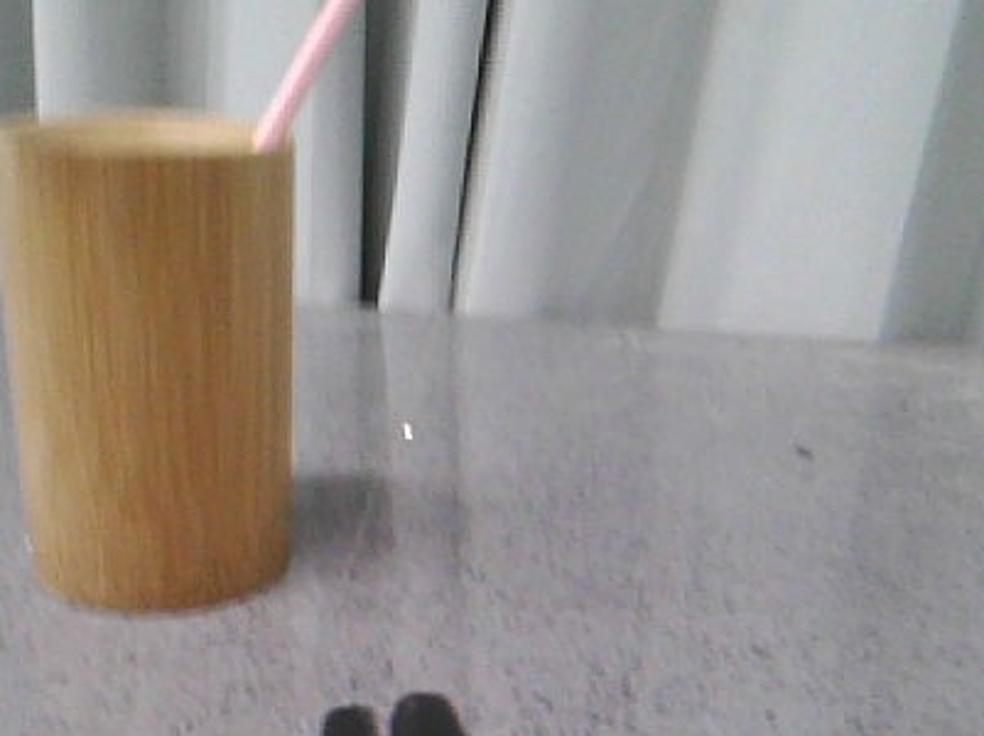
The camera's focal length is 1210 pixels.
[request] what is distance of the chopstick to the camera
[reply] Roughly 0.335 m
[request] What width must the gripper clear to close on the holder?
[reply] Roughly 0.078 m
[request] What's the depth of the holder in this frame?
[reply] Roughly 0.320 m
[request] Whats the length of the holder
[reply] Roughly 0.150 m
